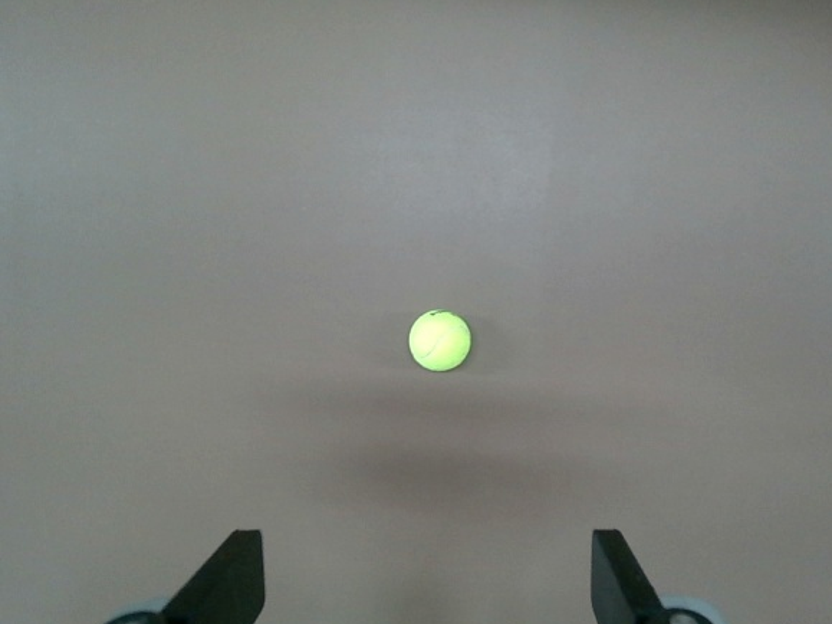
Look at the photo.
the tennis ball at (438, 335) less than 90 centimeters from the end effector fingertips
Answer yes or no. yes
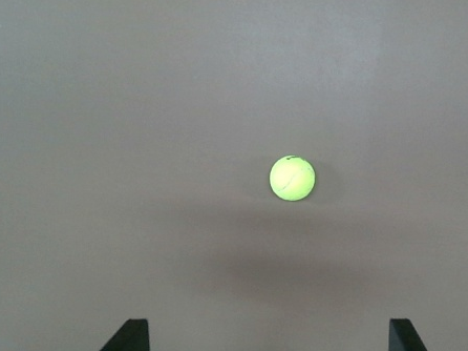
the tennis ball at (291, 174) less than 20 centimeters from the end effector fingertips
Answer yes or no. no
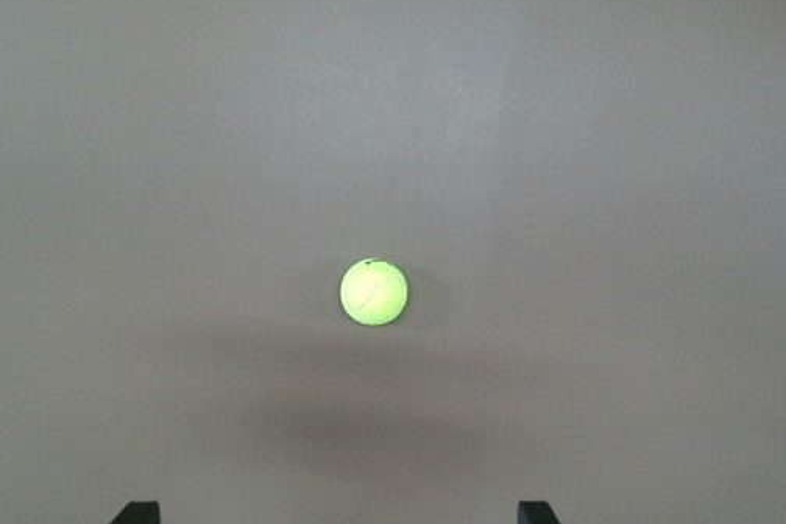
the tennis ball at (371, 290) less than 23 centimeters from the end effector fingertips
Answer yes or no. no
